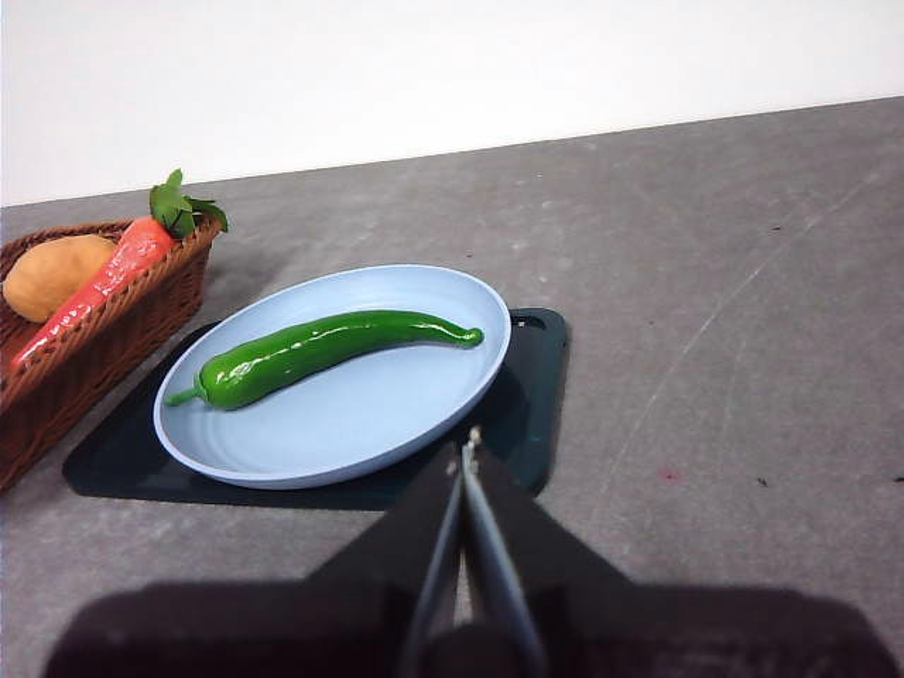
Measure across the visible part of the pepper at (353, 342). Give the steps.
Physical size ≈ 14.7 cm
Edges: (192, 385), (445, 319)
Size in the image = √((445 − 192)² + (385 − 319)²) = 261 px
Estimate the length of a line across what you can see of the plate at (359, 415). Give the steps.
Physical size ≈ 18.7 cm
Edges: (159, 437), (509, 320)
Size in the image = √((509 − 159)² + (437 − 320)²) = 369 px
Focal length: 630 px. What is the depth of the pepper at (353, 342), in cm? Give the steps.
Depth = focal length × physical size ÷ size in the image = 630 × 14.7 ÷ 261 = 35.5 cm
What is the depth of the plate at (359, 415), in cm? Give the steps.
Depth = focal length × physical size ÷ size in the image = 630 × 18.7 ÷ 369 = 31.9 cm
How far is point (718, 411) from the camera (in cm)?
30.8
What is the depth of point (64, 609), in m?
0.273
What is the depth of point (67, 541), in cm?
30.8
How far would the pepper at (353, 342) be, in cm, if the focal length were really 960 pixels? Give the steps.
Depth = focal length × physical size ÷ size in the image = 960 × 14.7 ÷ 261 = 54.1 cm
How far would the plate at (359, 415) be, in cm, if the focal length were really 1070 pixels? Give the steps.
Depth = focal length × physical size ÷ size in the image = 1070 × 18.7 ÷ 369 = 54.2 cm
